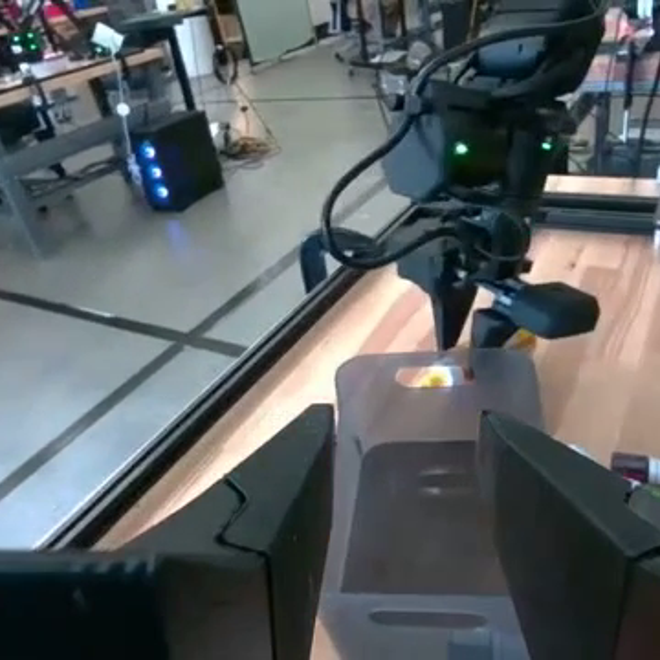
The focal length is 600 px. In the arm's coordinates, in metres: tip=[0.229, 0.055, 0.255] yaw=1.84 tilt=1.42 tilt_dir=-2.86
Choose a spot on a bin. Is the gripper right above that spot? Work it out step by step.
Bin: at (433, 457)
Going straight down, the gripper lands: below the picture
Gap right in the picture ≈ 0.017 m
Gap up in the picture ≈ 0.266 m
Picture right, in the arm's axes = (cos(yaw), sin(yaw)) = (cos(1.84), sin(1.84)) = (-0.266, 0.964)
Picture up, in the arm's axes = (-sin(yaw), cos(yaw)) = (-0.964, -0.266)
Move = gap right × picture right + gap up × picture up = 0.017 × (-0.266, 0.964) + 0.266 × (-0.964, -0.266) = (-0.261, -0.054) m
New position = tip + move = (0.229, 0.055) + (-0.261, -0.054) = (-0.032, 0.001) m
Length of the move = √((-0.261)² + (-0.054)²) = 0.267 m
Lined up (within 0.02 m)? 0.267 ≥ 0.02, so no
